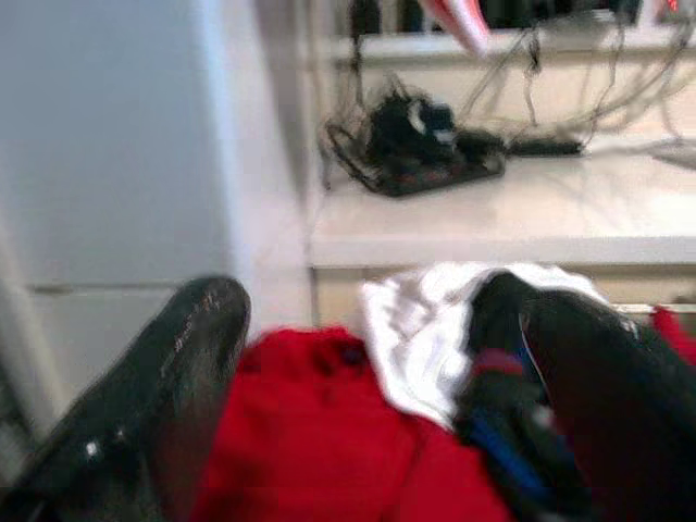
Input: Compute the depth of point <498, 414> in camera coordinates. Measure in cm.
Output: 23.5 cm
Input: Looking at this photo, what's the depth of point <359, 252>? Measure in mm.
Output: 499 mm
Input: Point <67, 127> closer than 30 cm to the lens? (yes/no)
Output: yes
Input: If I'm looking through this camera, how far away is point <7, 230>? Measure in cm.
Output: 24.5 cm
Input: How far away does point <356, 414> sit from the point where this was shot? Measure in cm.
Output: 23.8 cm
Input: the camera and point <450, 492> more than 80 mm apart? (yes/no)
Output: yes
